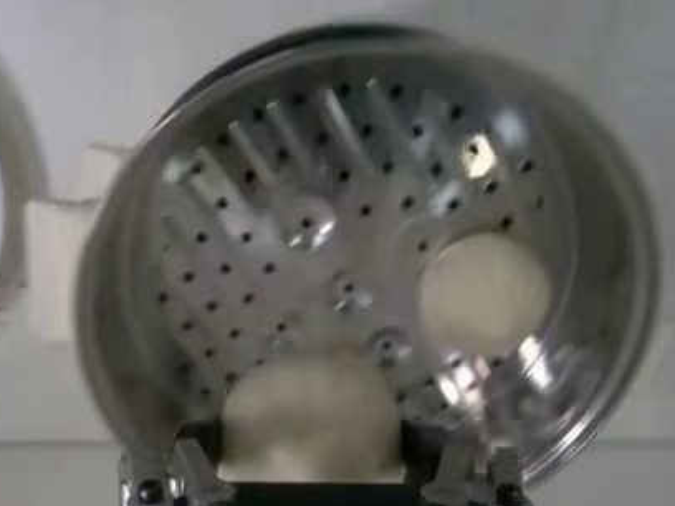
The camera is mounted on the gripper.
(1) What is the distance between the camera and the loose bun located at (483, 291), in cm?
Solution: 31.2
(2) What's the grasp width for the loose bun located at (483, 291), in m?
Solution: 0.076
